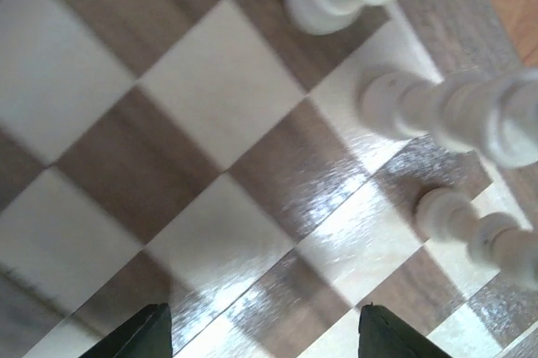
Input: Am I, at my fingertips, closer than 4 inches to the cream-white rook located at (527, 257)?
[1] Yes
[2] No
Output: [1]
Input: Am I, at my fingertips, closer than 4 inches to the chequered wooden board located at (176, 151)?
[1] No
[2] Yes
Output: [2]
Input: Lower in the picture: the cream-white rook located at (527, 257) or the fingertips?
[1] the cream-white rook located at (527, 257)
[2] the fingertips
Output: [2]
